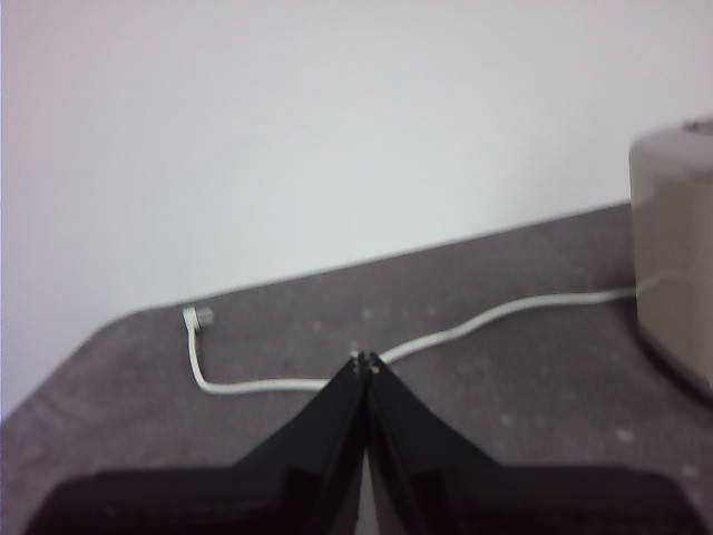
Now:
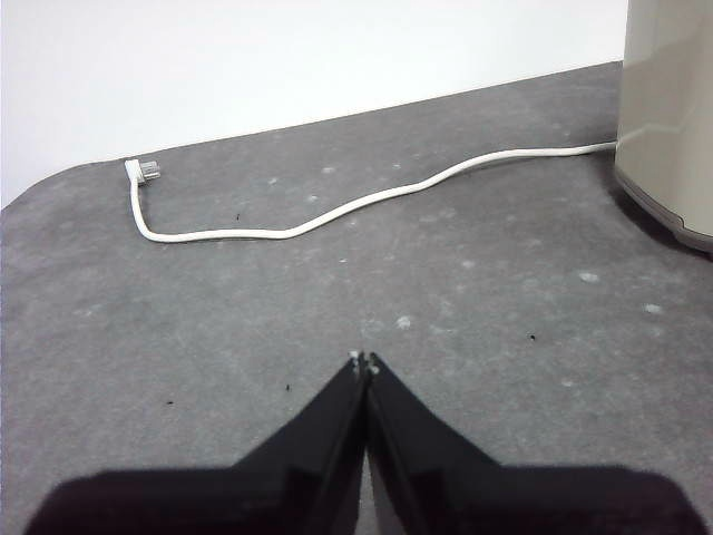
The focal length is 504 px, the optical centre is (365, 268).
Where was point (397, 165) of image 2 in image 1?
[432, 310]
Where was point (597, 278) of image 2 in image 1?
[633, 436]
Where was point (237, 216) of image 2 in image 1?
[285, 365]
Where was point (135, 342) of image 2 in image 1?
hidden
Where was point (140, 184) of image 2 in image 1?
[197, 332]
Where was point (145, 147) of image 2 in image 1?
[198, 290]
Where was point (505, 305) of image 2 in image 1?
hidden
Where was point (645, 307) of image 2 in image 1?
[682, 467]
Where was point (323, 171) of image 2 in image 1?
[363, 315]
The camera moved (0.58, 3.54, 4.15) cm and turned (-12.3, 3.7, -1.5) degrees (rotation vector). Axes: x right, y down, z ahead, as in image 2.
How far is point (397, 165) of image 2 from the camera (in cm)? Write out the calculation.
Match in image 1: (432, 310)
Lens distortion: small
Corrected for the turn = (432, 310) rotated by (12.3, -3.7, 1.5) degrees = (400, 203)
Disparity in y = 203 - 165 = 38 px
Pixels from centre = 203 - 268 = -65 px
Depth = (focal length * move down - pixels from centre * move ahead) / disparity = (504 * 3.54 - (-65) * 4.15) / 38 = (1784.16 - (-269.75)) / 38 = 2053.91 / 38 = 54.1 cm
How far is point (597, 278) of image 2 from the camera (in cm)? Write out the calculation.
Match in image 1: (633, 436)
Lens distortion: small
Corrected for the turn = (633, 436) rotated by (12.3, -3.7, 1.5) degrees = (579, 325)
Disparity in y = 325 - 278 = 47 px
Pixels from centre = 325 - 268 = 57 px
Depth = (focal length * move down - pixels from centre * move ahead) / disparity = (504 * 3.54 - 57 * 4.15) / 47 = (1784.16 - 236.55) / 47 = 1547.61 / 47 = 32.9 cm
